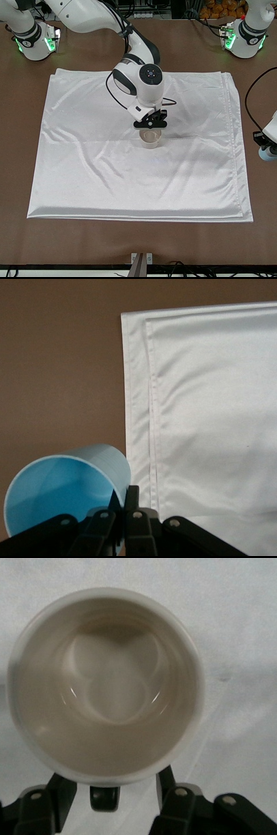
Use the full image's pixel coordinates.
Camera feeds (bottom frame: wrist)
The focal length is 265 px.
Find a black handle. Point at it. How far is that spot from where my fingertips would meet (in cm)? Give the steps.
Where the fingertips would meet: pixel (115, 768), depth ≈ 16.4 cm
Black handle: pixel (104, 799), depth ≈ 14.4 cm
Forward = object depth - fingertip depth = 14.4 - 16.4 = -2.0 cm
Right of the fingertips ≈ -0.5 cm
Down from the fingertips ≈ 1.0 cm
Total distance = sqrt(forward^2 + right^2 + down^2) = sqrt((-2.0)^2 + (-0.5)^2 + 1.0^2) = 2.3 cm
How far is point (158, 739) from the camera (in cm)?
15.4
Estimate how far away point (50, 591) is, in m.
0.207
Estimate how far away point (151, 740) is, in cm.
15.6
